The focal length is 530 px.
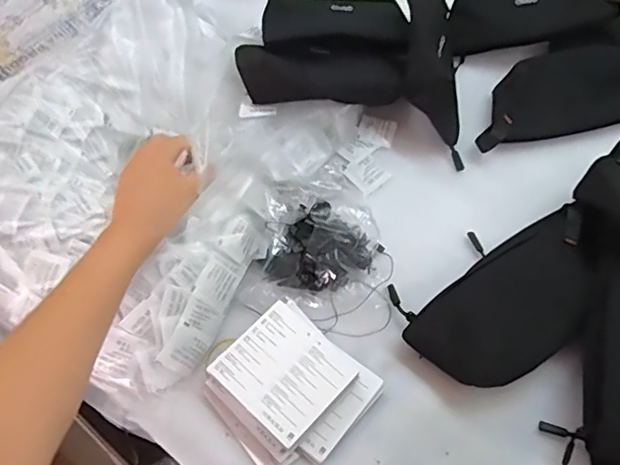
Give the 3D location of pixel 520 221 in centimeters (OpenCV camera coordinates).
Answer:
(21.8, -1.1, 54.6)

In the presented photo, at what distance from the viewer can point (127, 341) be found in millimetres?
465

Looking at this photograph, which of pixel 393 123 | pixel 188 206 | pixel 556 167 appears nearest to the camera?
pixel 188 206

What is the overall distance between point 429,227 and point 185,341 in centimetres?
27.3

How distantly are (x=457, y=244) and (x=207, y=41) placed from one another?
14.47 inches

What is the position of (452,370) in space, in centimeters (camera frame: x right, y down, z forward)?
(12.8, 12.5, 46.7)

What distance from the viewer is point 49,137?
0.565 m

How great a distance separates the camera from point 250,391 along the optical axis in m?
0.451

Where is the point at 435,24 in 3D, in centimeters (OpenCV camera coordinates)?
(14.3, -23.4, 62.1)

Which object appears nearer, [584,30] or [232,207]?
[232,207]

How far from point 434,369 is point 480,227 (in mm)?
163

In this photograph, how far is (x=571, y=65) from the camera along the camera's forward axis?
2.029 feet

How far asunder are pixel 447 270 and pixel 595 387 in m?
0.168

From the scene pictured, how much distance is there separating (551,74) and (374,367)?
39.0cm

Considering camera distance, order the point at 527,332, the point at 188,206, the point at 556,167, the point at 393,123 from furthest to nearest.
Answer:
1. the point at 393,123
2. the point at 556,167
3. the point at 188,206
4. the point at 527,332

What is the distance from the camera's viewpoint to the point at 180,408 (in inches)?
18.54

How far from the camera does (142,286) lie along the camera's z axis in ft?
1.542

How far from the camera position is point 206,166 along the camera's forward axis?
531 millimetres

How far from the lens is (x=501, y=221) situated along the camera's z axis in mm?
553

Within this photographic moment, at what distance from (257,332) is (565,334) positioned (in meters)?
0.274

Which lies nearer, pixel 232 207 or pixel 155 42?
pixel 232 207

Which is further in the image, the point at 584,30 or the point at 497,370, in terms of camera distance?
the point at 584,30

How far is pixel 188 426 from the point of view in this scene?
0.464 m
